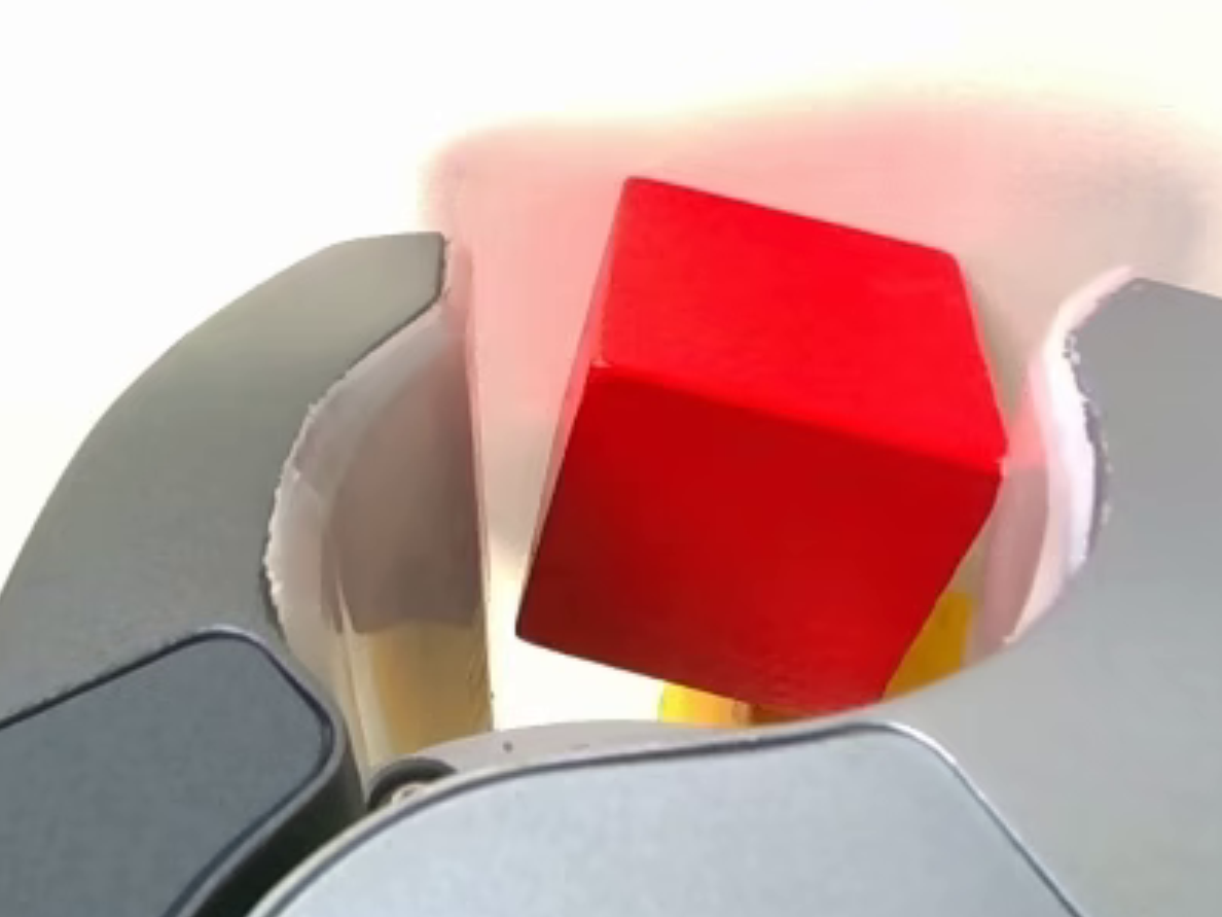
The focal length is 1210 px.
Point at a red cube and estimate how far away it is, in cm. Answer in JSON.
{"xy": [779, 443], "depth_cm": 10.2}
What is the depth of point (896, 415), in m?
0.102
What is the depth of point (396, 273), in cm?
10.7
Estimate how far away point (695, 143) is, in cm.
13.9
